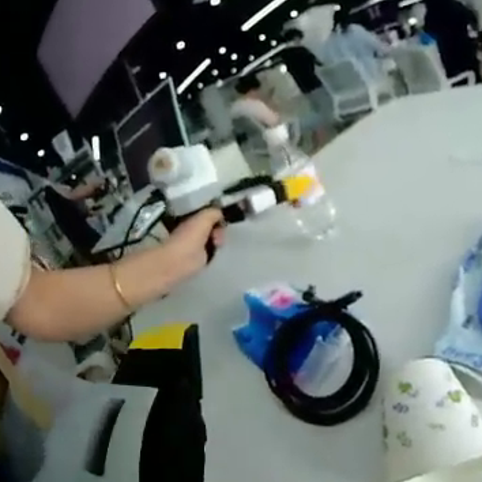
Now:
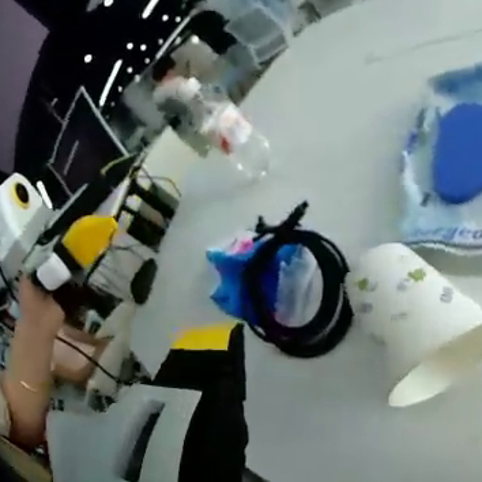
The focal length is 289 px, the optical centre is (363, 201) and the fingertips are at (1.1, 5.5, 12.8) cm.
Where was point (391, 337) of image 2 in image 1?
[420, 441]
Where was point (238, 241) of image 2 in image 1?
[278, 293]
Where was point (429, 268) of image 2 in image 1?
[463, 391]
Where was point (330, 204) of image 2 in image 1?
[379, 297]
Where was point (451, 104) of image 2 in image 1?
out of view
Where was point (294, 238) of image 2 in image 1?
[336, 318]
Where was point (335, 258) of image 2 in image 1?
[370, 349]
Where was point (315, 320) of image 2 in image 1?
[332, 396]
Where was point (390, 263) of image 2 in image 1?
[435, 378]
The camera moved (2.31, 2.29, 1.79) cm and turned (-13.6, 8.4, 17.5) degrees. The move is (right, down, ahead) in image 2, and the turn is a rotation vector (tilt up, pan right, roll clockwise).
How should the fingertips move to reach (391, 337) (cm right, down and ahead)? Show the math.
Match in image 1: (420, 441)
Lens distortion: too large to triangulate
Depth ≈ 12.3 cm
Right of the camera ≈ 1.3 cm
Down from the camera ≈ 6.3 cm
Offset = (right, down, depth) - fingertips = (1.3, 6.3, 12.3) - (1.1, 5.5, 12.8) = (0.2, 0.8, -0.5) cm
Between the fingers? yes
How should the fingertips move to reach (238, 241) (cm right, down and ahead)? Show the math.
Match in image 1: (278, 293)
Lens distortion: too large to triangulate
Depth ≈ 33.1 cm
Right of the camera ≈ -15.4 cm
Down from the camera ≈ 4.9 cm
Offset = (right, down, depth) - fingertips = (-15.4, 4.9, 33.1) - (1.1, 5.5, 12.8) = (-16.5, -0.6, 20.3) cm
Between the fingers? no
